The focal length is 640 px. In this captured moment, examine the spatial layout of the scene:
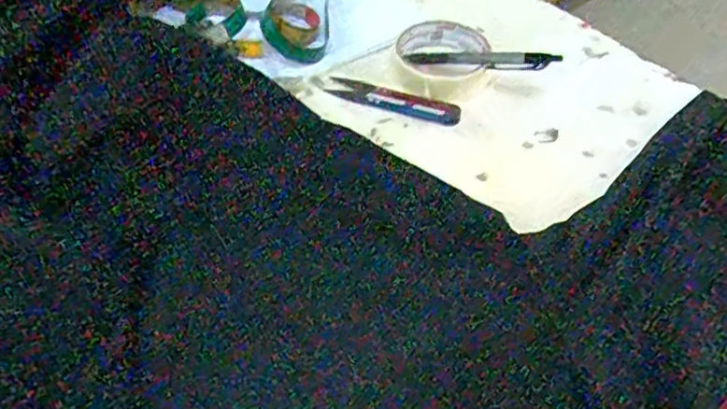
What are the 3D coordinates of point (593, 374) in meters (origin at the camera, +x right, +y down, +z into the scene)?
(0.125, 0.092, 0.345)

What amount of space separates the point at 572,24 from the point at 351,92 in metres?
0.235

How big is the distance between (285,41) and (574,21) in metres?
0.278

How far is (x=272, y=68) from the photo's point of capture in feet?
1.797

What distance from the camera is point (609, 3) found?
0.568 metres

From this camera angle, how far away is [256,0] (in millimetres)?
616

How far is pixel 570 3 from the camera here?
61.1 cm

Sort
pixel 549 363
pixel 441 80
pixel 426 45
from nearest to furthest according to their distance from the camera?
pixel 549 363 → pixel 441 80 → pixel 426 45

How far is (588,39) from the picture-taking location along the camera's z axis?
0.593 m

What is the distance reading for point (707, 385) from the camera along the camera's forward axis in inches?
12.51

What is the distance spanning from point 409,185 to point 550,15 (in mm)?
330

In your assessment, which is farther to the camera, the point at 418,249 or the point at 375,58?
the point at 375,58

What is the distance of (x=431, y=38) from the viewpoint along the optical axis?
57.8 cm

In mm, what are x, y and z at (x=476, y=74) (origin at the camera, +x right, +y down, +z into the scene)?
(92, -107, 521)

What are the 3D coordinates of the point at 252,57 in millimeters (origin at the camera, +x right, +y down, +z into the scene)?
(-97, -128, 556)

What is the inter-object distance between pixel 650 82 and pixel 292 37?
1.038 ft

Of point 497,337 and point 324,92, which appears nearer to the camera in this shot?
point 497,337

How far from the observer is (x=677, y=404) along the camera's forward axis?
0.323 meters

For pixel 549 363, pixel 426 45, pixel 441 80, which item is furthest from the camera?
pixel 426 45

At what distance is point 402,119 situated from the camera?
0.516 metres

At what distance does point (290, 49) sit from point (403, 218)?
0.232 m

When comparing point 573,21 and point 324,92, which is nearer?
point 324,92

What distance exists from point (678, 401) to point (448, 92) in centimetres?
28.9
